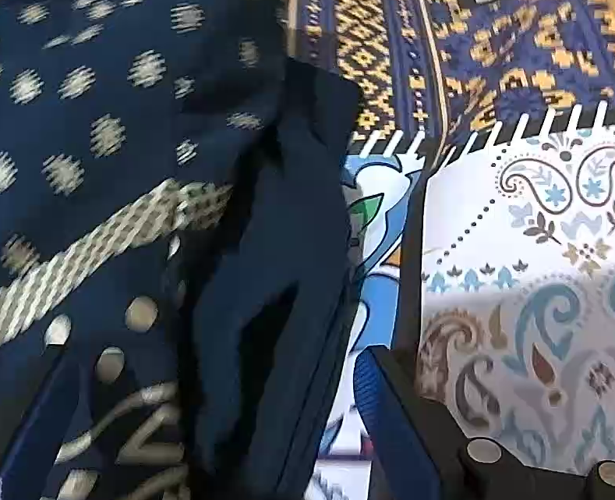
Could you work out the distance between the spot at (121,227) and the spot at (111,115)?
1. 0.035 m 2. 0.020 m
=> 1. 0.035 m
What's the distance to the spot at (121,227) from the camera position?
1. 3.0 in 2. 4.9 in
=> 2. 4.9 in
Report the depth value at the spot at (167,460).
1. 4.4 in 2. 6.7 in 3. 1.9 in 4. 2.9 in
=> 1. 4.4 in
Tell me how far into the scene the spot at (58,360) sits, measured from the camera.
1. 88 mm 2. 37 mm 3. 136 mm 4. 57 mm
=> 1. 88 mm
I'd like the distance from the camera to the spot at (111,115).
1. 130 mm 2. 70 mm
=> 1. 130 mm
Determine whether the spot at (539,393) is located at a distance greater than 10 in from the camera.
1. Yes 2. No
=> 2. No
